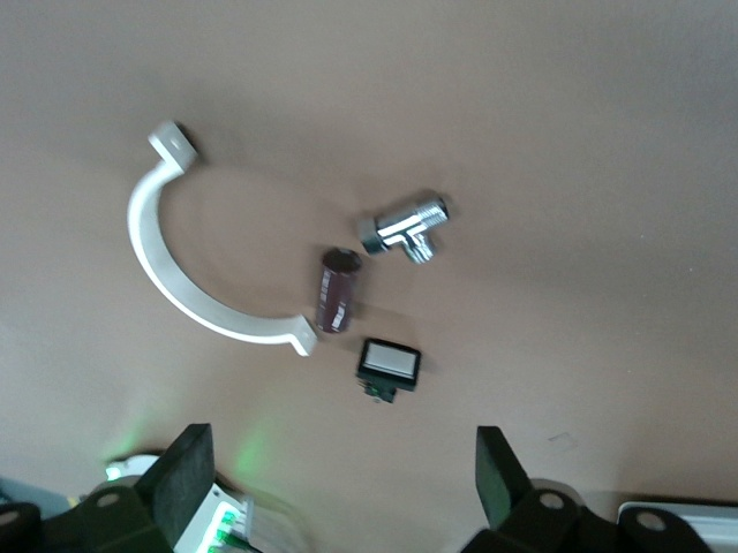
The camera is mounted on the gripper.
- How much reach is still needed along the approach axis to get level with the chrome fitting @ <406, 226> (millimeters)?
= 129
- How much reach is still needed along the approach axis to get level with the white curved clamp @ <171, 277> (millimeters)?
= 202
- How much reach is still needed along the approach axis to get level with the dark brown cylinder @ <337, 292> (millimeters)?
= 159
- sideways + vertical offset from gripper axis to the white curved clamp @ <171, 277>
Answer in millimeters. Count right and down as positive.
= (-154, -48)
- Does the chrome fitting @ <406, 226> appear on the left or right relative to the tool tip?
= right
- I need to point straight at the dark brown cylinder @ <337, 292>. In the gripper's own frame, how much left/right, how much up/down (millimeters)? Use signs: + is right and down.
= (-15, -41)
